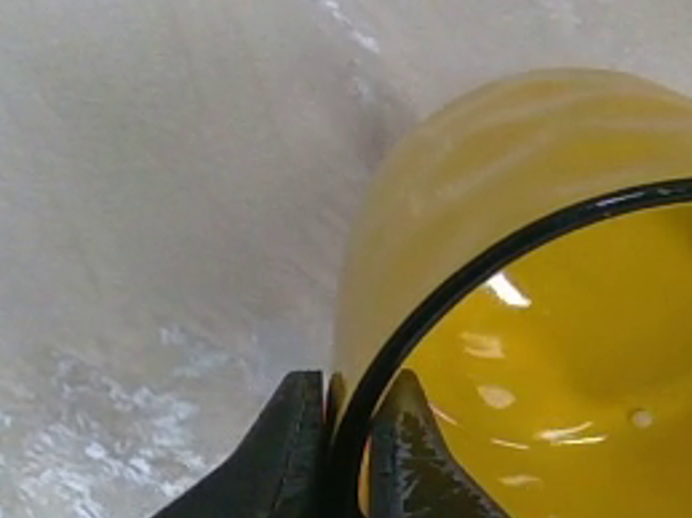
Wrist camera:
**Is the spot at (100, 30) at less than 20 centimeters from the camera?**
No

**the spot at (201, 236) further from lens than the spot at (284, 495)**
Yes

**i need the depth for the spot at (70, 150)
Report lengths in centimetres. Answer in a sentence.**
Seen from the camera, the spot at (70, 150) lies at a depth of 25.2 centimeters.

**Need the farther of the spot at (140, 228) and the spot at (508, 110) from the camera. Answer in a sentence.**
Of the spot at (140, 228) and the spot at (508, 110), the one farther from the camera is the spot at (140, 228).

**How far off is the spot at (428, 428) from whoever took this picture? Report lengths in centimetres. Answer in a sentence.**
The spot at (428, 428) appears at a camera distance of 11.7 centimeters.

**Please give distance of the spot at (284, 495) from the spot at (70, 150). Report lengths in centimetres. Answer in a sentence.**
The real-world distance between the spot at (284, 495) and the spot at (70, 150) is approximately 17.2 centimeters.

